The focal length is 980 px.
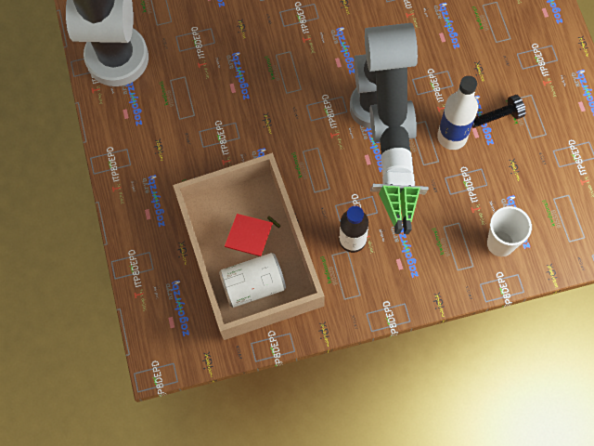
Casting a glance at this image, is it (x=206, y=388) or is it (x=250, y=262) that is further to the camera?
(x=206, y=388)

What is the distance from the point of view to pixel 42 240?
2616 mm

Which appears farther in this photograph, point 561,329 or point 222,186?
point 561,329

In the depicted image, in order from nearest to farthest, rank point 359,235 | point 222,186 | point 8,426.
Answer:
1. point 359,235
2. point 222,186
3. point 8,426

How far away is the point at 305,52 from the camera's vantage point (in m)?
2.029

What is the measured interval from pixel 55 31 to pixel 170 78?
95.1 cm

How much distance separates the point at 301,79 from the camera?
2009 mm

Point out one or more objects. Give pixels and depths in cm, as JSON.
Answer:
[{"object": "can", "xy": [252, 280], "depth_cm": 179.4}, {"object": "tile", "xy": [248, 234], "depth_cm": 184.6}]

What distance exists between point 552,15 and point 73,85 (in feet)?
3.306

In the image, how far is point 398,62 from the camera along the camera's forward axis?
1.575 m

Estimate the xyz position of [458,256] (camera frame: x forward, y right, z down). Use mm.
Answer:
(1878, 310, 65)

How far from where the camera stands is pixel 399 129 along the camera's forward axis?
1.775 m

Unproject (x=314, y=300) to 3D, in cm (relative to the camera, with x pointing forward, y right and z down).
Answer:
(178.7, 3.1, 14.2)

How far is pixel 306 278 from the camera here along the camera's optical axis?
1868 mm

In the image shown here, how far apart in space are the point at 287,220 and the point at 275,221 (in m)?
0.024

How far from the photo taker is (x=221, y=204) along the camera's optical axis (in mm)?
1921

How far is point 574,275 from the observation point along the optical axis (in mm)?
1861

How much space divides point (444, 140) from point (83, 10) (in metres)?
0.733
